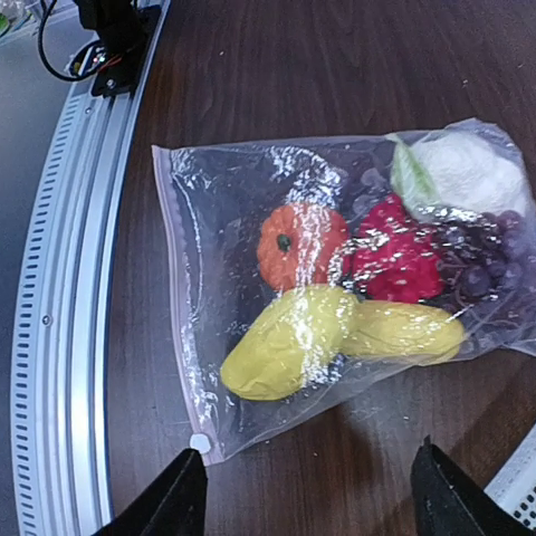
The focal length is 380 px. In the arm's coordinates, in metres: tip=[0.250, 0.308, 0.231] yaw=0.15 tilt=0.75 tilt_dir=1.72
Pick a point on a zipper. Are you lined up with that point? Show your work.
Zipper: pixel (181, 285)
Where the gripper would land, going straight down: (311, 418)
Offset right in the picture ≈ -0.099 m
Offset up in the picture ≈ 0.103 m
Picture right, in the arm's axes = (cos(yaw), sin(yaw)) = (cos(0.15), sin(0.15)) = (0.989, 0.149)
Picture up, in the arm's axes = (-sin(yaw), cos(yaw)) = (-0.149, 0.989)
Move = offset right * picture right + offset up * picture up = -0.099 * (0.989, 0.149) + 0.103 * (-0.149, 0.989) = (-0.113, 0.087) m
New position = tip + move = (0.250, 0.308) + (-0.113, 0.087) = (0.137, 0.395) m
Distance to move = sqrt((-0.113)^2 + 0.087^2) = 0.143 m
Lined up (within 0.02 m)? 0.143 >= 0.02, so no
